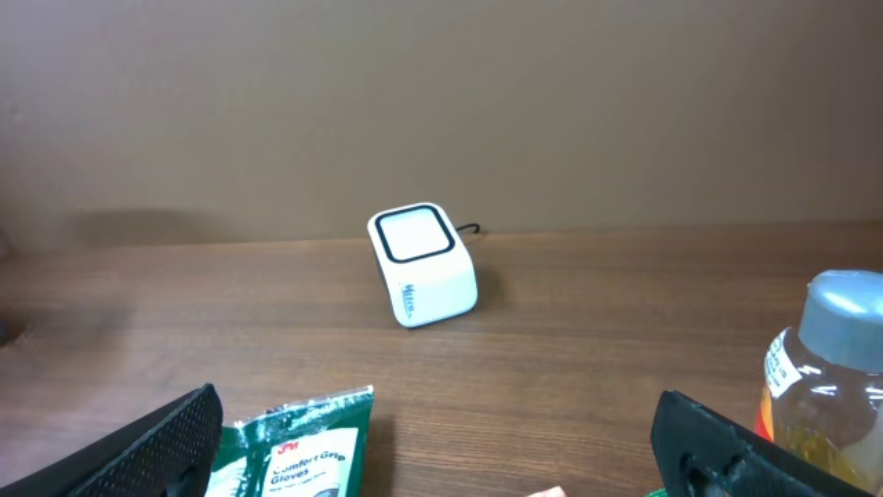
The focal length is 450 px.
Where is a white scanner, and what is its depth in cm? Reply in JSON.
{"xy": [428, 271], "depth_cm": 44.1}
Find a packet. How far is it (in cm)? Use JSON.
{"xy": [290, 450], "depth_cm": 29.8}
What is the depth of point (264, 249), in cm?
69.9
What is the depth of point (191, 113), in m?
0.660
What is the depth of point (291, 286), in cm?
57.2
